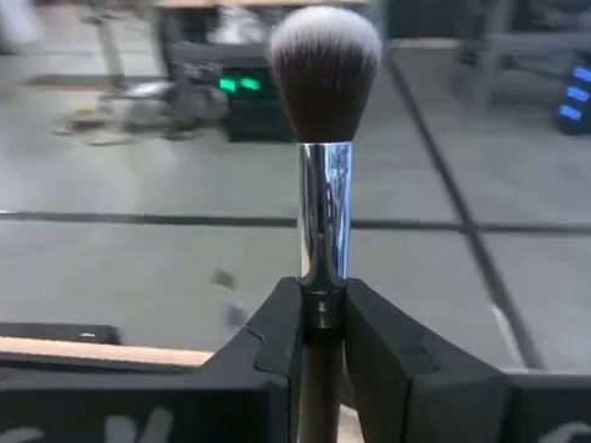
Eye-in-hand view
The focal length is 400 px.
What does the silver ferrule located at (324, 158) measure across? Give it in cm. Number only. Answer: 1.2
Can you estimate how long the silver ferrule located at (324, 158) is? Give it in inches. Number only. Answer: 1.4
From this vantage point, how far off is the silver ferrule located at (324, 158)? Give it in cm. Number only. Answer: 8.9
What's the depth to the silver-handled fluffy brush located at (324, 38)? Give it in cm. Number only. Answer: 8.4
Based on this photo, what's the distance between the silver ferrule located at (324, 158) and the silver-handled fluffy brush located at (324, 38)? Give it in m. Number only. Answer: 0.025
